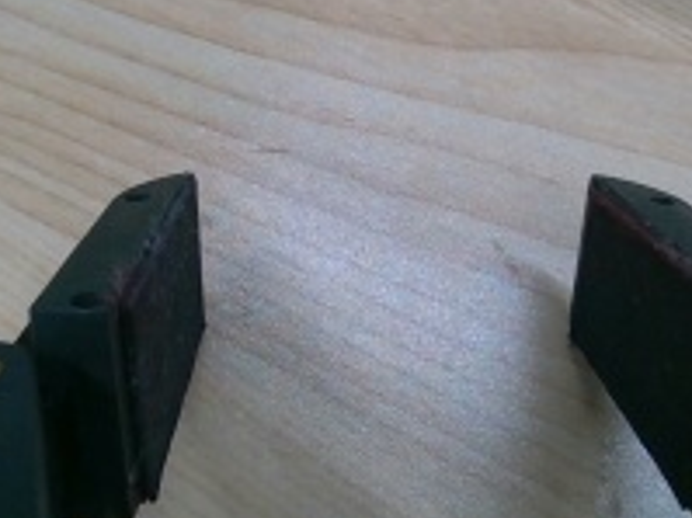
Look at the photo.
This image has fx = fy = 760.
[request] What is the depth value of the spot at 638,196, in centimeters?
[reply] ~8.8 cm
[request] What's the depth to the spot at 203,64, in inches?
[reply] ~5.1 in
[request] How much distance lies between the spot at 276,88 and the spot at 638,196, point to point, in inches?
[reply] ~2.5 in
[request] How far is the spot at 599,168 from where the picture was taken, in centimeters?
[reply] ~12.2 cm
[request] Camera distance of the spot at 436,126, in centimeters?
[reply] ~12.5 cm
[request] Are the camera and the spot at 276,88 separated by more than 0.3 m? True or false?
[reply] false
